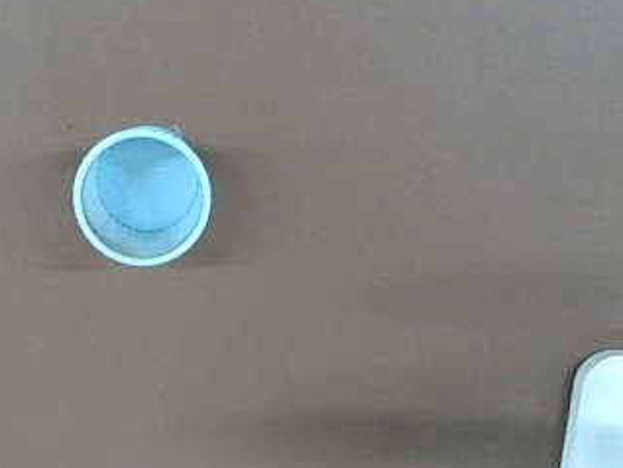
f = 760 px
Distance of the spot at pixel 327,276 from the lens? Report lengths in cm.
62 cm
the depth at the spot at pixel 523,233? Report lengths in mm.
643 mm
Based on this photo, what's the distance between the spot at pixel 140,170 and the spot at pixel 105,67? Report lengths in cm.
8 cm
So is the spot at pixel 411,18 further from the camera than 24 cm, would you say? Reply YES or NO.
YES
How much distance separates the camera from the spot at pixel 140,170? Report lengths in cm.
58 cm
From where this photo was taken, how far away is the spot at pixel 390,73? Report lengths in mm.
601 mm
